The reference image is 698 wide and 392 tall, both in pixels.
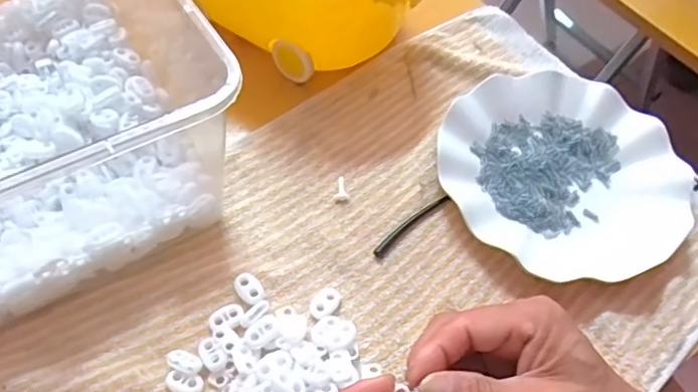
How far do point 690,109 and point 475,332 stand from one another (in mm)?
1104

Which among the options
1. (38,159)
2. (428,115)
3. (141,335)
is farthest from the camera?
(428,115)

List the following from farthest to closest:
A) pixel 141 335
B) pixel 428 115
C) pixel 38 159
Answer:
pixel 428 115 → pixel 38 159 → pixel 141 335

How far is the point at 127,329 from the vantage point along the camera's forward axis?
1.170ft

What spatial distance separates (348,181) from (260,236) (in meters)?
0.079

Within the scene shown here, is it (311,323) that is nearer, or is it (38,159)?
(311,323)

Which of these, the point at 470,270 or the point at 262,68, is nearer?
the point at 470,270

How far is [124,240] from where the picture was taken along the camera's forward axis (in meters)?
0.340

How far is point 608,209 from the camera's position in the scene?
0.417m

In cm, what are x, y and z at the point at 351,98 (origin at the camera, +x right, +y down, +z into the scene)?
(0.2, -8.2, 46.8)

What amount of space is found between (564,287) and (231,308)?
21.8cm

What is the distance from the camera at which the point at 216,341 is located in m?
0.345

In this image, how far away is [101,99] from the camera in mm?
403

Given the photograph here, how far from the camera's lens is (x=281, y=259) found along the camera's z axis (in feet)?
1.263

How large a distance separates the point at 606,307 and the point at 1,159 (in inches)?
16.87

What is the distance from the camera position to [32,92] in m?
0.424

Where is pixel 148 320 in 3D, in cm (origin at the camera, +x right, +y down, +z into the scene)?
(-12.9, 8.0, 36.1)

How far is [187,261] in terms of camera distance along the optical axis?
1.261 feet

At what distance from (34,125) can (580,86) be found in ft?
1.391

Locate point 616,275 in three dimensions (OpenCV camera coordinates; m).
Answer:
(0.180, 0.054, 0.378)

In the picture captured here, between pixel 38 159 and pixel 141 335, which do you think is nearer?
pixel 141 335

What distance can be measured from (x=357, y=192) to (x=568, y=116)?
18.9 cm

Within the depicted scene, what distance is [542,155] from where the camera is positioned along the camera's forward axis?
44.0cm
